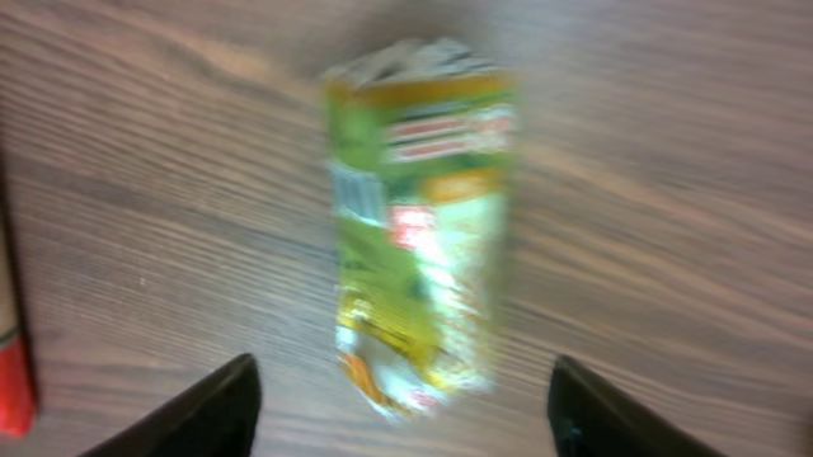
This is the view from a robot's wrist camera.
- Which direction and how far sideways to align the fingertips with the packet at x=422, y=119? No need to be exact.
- To line the gripper up with the packet at x=422, y=119, it needs to move 5 millimetres right.
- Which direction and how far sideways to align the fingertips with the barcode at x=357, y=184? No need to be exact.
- To line the gripper up with the barcode at x=357, y=184, it needs to move 14 millimetres left.
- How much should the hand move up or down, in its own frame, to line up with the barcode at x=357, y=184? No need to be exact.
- In the gripper's frame, the barcode at x=357, y=184's up/down displacement from the approach line is 30 millimetres up.
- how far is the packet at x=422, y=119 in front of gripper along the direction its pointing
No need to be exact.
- The forward distance from the fingertips along the approach axis to the packet at x=422, y=119 is 46 millimetres.
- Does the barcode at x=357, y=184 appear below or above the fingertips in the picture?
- In the picture, the barcode at x=357, y=184 is above the fingertips.
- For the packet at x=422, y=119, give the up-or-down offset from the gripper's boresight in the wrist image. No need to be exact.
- To line the gripper up with the packet at x=422, y=119 in its own frame, it must move 50 millimetres up.
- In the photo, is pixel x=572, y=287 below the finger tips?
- No.
